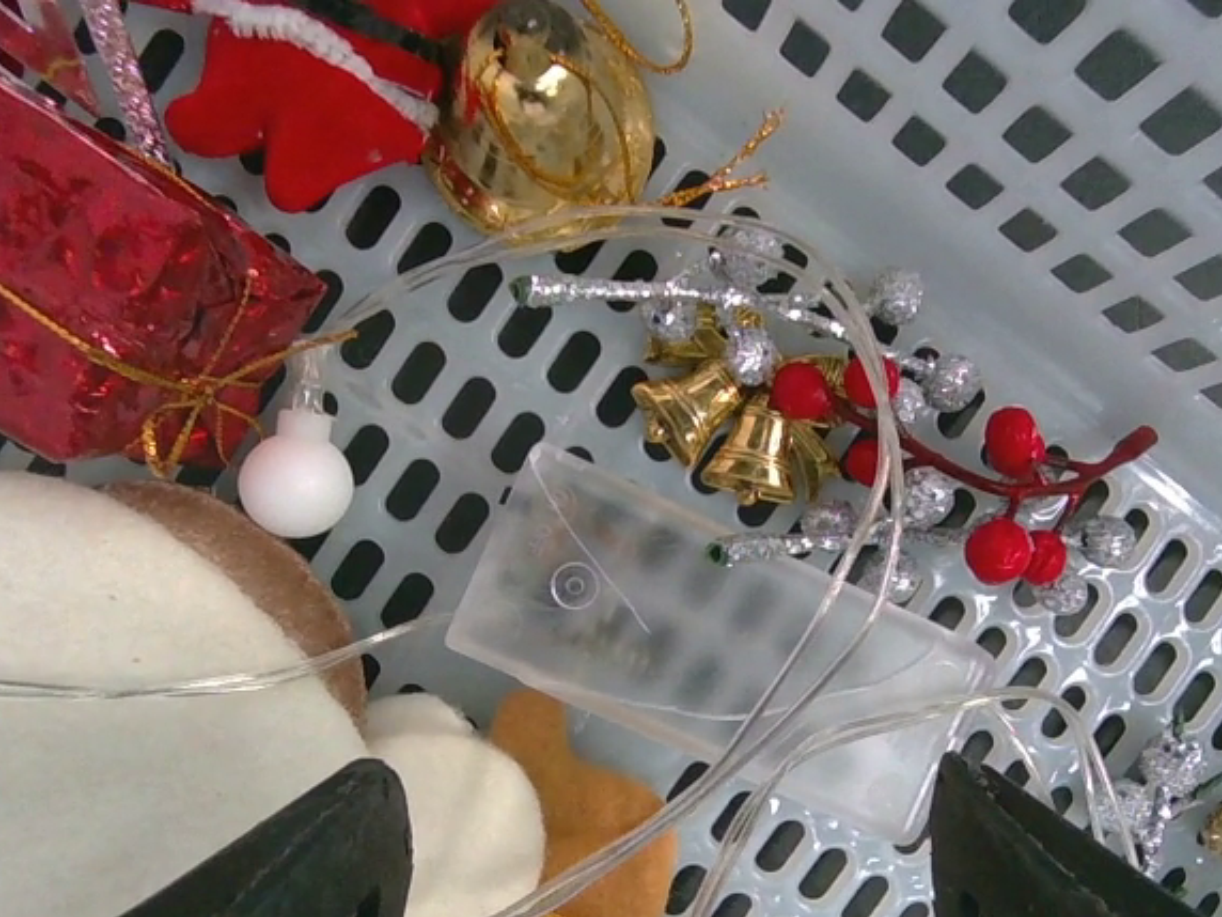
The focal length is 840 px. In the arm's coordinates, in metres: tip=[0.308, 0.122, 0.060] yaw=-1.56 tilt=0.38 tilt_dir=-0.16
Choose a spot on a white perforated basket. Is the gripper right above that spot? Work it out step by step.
White perforated basket: at (1111, 182)
Going straight down, the gripper lands at: (661, 699)
Gap right in the picture ≈ 0.056 m
Gap up in the picture ≈ 0.075 m
Picture right, in the arm's axes = (cos(yaw), sin(yaw)) = (cos(-1.56), sin(-1.56)) = (0.011, -1.000)
Picture up, in the arm's axes = (-sin(yaw), cos(yaw)) = (1.000, 0.011)
Move = gap right × picture right + gap up × picture up = 0.056 × (0.011, -1.000) + 0.075 × (1.000, 0.011) = (0.076, -0.055) m
New position = tip + move = (0.308, 0.122) + (0.076, -0.055) = (0.384, 0.067) m
Length of the move = √(0.076² + (-0.055)²) = 0.094 m
Lined up (within 0.02 m)? 0.094 ≥ 0.02, so no
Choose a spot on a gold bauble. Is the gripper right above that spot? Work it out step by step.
Gold bauble: at (543, 133)
Going straight down, the gripper lands at: (661, 699)
Gap right in the picture ≈ -0.017 m
Gap up in the picture ≈ 0.082 m
Picture right, in the arm's axes = (cos(yaw), sin(yaw)) = (cos(-1.56), sin(-1.56)) = (0.011, -1.000)
Picture up, in the arm's axes = (-sin(yaw), cos(yaw)) = (1.000, 0.011)
Move = gap right × picture right + gap up × picture up = -0.017 × (0.011, -1.000) + 0.082 × (1.000, 0.011) = (0.082, 0.018) m
New position = tip + move = (0.308, 0.122) + (0.082, 0.018) = (0.390, 0.140) m
Length of the move = √(0.082² + 0.018²) = 0.084 m
Lined up (within 0.02 m)? 0.084 ≥ 0.02, so no
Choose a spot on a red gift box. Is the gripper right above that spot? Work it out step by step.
Red gift box: at (144, 315)
Going straight down, the gripper lands at: (661, 699)
Gap right in the picture ≈ -0.060 m
Gap up in the picture ≈ 0.056 m
Picture right, in the arm's axes = (cos(yaw), sin(yaw)) = (cos(-1.56), sin(-1.56)) = (0.011, -1.000)
Picture up, in the arm's axes = (-sin(yaw), cos(yaw)) = (1.000, 0.011)
Move = gap right × picture right + gap up × picture up = -0.060 × (0.011, -1.000) + 0.056 × (1.000, 0.011) = (0.055, 0.061) m
New position = tip + move = (0.308, 0.122) + (0.055, 0.061) = (0.363, 0.183) m
Length of the move = √(0.055² + 0.061²) = 0.082 m
Lined up (within 0.02 m)? 0.082 ≥ 0.02, so no
